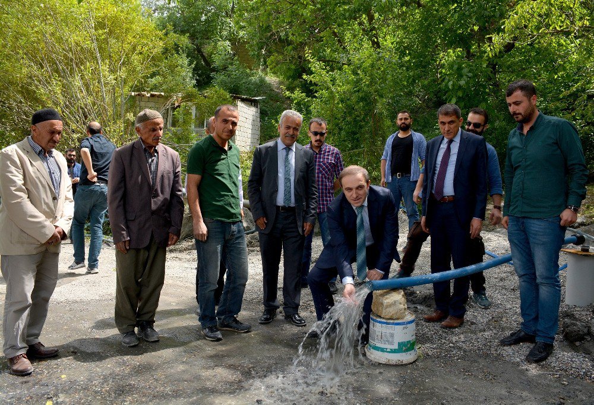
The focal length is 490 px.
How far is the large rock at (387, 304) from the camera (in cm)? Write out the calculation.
Endpoints: (371, 305), (407, 305)
True size ≈ 27.7 cm
Size in the image = 407 - 371 = 36 px
Depth = focal length × true size / size in the image = 490 × 27.7 / 36 = 377.0 cm
